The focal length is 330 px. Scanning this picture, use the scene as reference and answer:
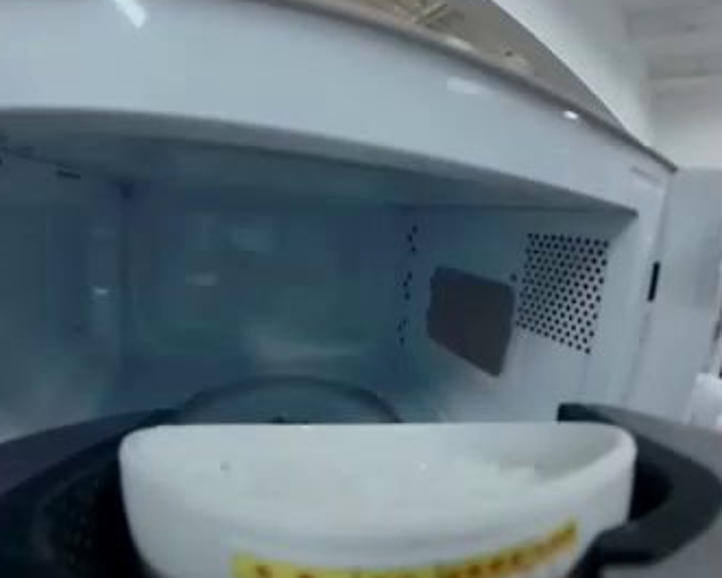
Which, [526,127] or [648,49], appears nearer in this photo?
[526,127]

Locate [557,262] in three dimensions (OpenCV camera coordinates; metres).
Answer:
(0.120, -0.014, 0.182)

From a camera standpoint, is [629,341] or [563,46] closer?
[629,341]

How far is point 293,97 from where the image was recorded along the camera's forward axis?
0.07 meters

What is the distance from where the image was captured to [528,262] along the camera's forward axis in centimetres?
20.2

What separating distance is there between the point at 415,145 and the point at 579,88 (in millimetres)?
2819

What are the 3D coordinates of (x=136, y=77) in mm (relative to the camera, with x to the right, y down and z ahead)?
(-53, -48, 59)

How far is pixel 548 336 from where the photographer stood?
18.9 cm

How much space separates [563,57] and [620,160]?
7.754ft

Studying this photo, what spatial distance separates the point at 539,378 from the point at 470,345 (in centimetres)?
6.7

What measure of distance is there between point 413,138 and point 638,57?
4824 millimetres

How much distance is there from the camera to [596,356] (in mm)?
162

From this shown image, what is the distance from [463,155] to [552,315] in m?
0.14

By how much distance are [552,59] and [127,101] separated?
2447 mm

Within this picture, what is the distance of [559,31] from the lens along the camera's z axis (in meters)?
1.53

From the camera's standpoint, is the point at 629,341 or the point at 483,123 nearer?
the point at 483,123

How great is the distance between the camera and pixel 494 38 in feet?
4.91

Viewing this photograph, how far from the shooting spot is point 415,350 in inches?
12.84

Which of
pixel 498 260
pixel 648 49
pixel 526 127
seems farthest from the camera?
pixel 648 49

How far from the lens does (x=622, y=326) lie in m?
0.15

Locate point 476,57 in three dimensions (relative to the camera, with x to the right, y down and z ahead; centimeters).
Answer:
(3.7, -7.3, 8.6)

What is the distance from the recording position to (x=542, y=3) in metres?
1.40

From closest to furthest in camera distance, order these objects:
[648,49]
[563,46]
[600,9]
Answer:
[563,46], [600,9], [648,49]
